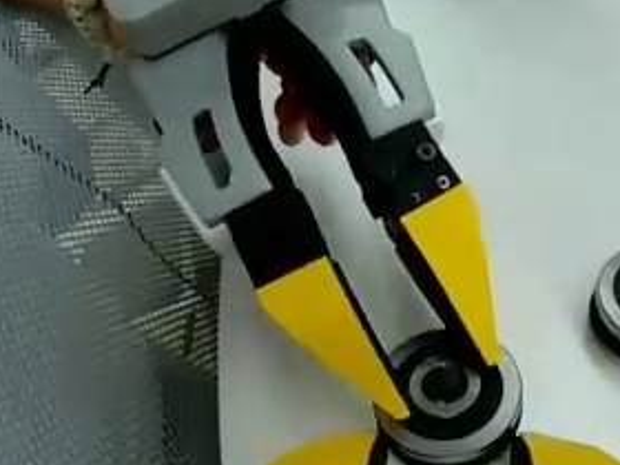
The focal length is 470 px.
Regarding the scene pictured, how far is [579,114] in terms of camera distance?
0.707 ft

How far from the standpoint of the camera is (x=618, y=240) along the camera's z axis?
15.1cm

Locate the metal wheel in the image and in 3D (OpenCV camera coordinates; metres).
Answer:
[450,395], at (0.035, 0.044, 0.116)

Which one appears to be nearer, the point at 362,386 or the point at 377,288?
the point at 362,386

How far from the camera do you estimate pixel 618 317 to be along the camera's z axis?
0.366 ft

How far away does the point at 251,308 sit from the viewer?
7.43 inches

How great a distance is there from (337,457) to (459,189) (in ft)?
0.238

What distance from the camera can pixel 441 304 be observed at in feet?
0.394

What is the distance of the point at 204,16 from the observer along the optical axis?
121mm

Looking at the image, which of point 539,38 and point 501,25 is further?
point 501,25

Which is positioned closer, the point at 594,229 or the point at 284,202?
the point at 284,202

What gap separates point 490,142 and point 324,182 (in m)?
0.086

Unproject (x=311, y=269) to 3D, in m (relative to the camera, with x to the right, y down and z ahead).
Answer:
(0.000, 0.009, 0.115)

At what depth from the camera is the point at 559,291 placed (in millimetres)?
146

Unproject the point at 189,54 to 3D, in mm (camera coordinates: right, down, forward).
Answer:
(-39, -51, 130)

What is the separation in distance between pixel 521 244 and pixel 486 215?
2.3cm

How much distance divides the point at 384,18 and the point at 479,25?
25.9 cm

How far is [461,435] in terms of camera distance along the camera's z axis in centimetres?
10.8
